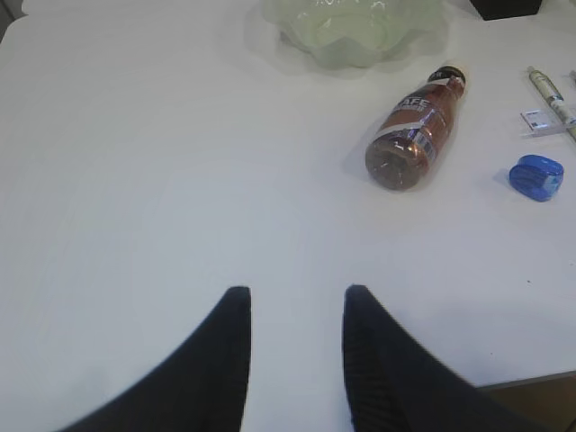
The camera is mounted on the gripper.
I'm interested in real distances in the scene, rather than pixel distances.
1. I want to know how far the point at x=74, y=157 is from the point at x=436, y=106.
365 millimeters
2. How far into the scene is the point at x=436, y=106, counting from the camera?
405 millimeters
3. How far does the point at x=456, y=78 sit from the point at x=161, y=90?
328 millimeters
4. How far back from the lens is the point at x=74, y=157?
465 millimeters
5. For the point at x=161, y=90 and the point at x=34, y=218, which is farther from the camera?
The point at x=161, y=90
